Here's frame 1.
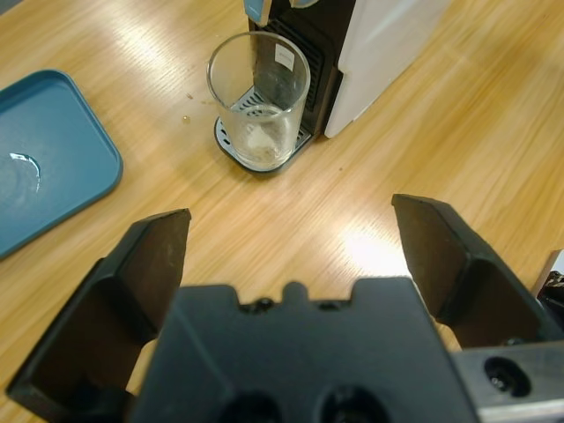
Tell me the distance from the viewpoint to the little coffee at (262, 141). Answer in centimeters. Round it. 21
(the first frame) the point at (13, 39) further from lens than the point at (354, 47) yes
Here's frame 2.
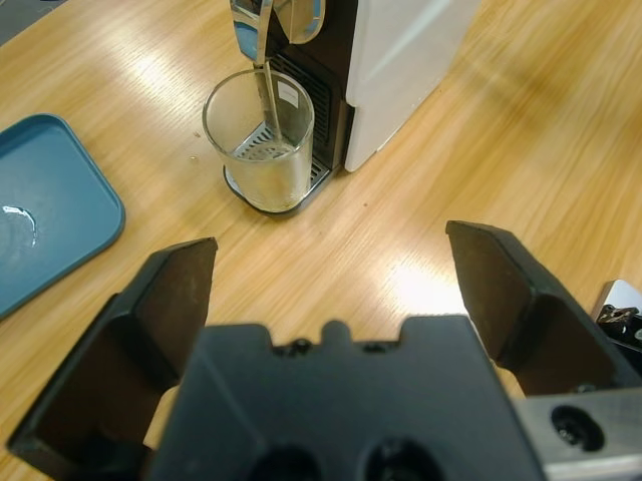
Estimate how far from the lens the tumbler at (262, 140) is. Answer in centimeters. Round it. 28
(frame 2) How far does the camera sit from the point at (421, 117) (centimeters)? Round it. 34
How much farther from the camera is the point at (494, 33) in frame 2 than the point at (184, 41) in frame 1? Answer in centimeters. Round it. 7
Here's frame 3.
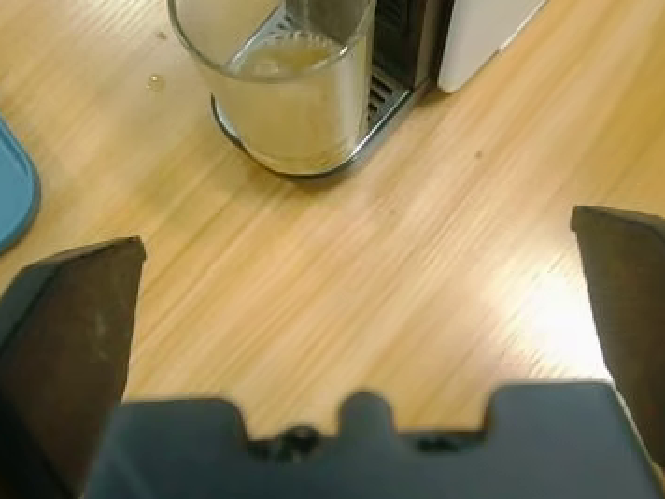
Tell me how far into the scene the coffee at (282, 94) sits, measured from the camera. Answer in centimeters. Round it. 20
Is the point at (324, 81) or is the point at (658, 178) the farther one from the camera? point at (658, 178)
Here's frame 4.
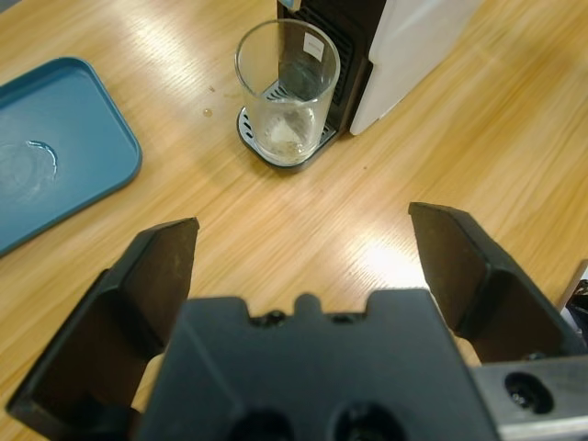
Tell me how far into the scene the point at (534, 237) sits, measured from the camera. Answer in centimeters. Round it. 29
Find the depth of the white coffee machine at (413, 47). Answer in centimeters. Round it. 22
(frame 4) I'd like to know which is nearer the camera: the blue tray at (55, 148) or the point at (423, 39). point at (423, 39)
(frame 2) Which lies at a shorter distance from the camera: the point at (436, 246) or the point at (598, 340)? point at (598, 340)
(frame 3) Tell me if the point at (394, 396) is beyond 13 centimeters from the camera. yes
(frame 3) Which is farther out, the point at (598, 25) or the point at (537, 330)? point at (598, 25)
